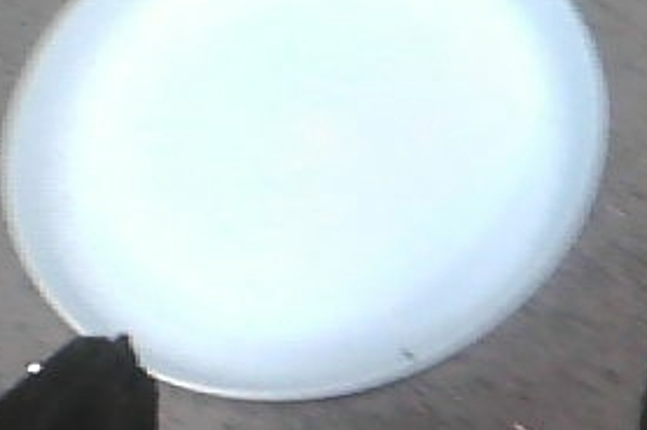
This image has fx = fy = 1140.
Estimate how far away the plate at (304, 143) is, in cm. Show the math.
Actual span ~ 18.4 cm
Edges: (3, 143), (603, 143)
Apparent span = 603 - 3 = 600 px
Depth = focal length * actual span / apparent span = 1140 * 18.4 / 600 = 35.0 cm
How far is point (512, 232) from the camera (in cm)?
34.6
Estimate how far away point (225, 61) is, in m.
0.384
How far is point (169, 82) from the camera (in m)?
0.380
